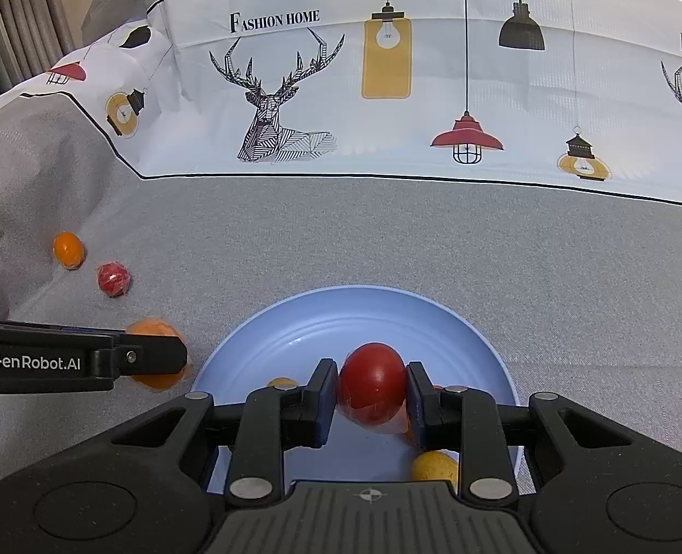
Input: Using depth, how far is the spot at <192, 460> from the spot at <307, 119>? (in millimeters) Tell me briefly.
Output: The distance is about 474 millimetres.
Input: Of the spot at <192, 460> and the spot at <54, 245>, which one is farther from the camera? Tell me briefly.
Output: Probably the spot at <54, 245>.
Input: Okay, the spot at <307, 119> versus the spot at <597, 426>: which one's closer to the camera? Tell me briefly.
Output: The spot at <597, 426> is closest.
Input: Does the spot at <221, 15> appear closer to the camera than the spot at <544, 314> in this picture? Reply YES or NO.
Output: NO.
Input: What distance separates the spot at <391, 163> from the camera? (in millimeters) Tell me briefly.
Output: It's 429 millimetres away.
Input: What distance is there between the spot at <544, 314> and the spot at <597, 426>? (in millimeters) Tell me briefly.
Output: Roughly 226 millimetres.
